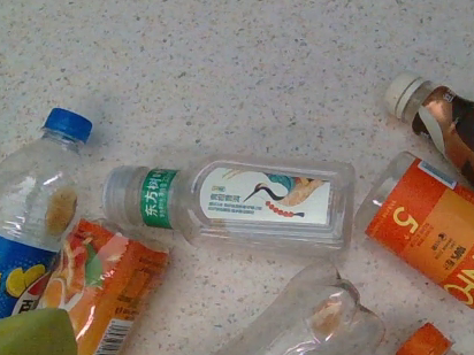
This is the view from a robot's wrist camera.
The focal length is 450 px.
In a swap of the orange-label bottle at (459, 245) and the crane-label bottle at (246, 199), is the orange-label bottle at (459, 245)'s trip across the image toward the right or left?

Left

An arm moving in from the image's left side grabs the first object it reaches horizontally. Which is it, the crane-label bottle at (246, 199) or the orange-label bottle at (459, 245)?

The crane-label bottle

